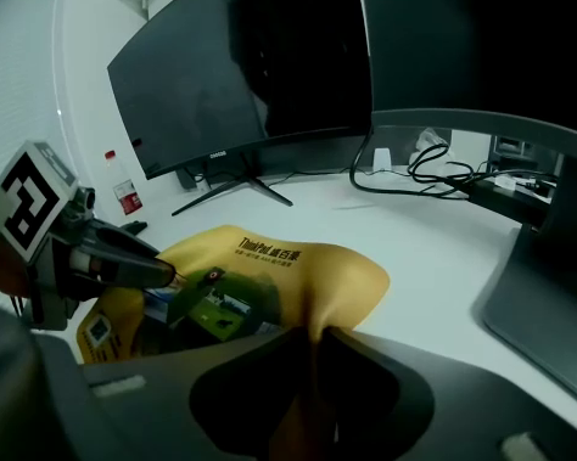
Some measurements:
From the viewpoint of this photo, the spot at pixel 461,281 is 10.8 centimetres away.
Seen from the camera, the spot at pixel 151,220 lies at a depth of 46.0 centimetres.
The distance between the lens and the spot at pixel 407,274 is 13.5 centimetres.
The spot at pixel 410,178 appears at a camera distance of 32.6 centimetres.
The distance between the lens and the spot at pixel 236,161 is 46.3 centimetres.
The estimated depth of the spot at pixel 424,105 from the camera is 11.3 centimetres.
